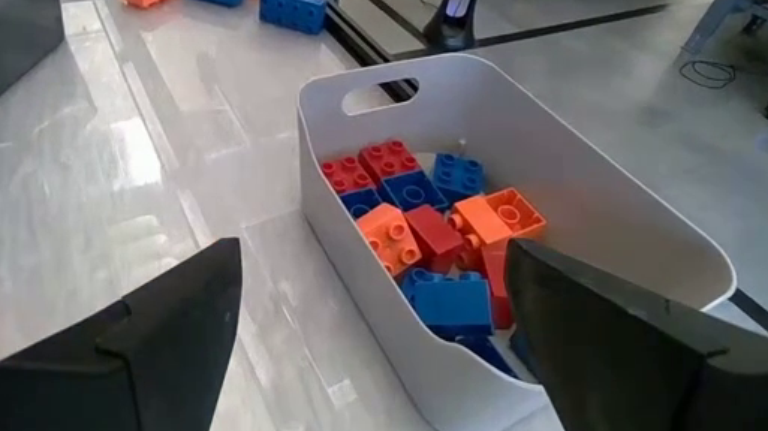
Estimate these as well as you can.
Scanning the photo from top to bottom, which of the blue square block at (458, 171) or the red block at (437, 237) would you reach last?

the red block

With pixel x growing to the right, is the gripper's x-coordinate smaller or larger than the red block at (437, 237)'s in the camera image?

smaller

